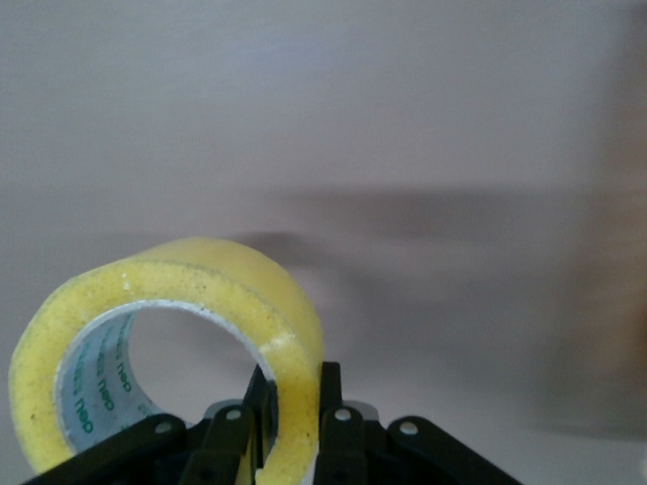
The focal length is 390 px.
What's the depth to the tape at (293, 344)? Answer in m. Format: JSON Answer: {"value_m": 0.128}
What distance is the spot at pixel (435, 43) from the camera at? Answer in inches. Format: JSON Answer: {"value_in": 8.5}
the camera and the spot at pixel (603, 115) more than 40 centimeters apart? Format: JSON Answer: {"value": false}
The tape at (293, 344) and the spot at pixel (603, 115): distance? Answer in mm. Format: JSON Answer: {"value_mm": 221}
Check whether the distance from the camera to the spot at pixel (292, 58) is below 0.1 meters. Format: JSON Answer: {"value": false}
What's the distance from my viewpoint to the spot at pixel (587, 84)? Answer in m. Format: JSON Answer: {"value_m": 0.218}
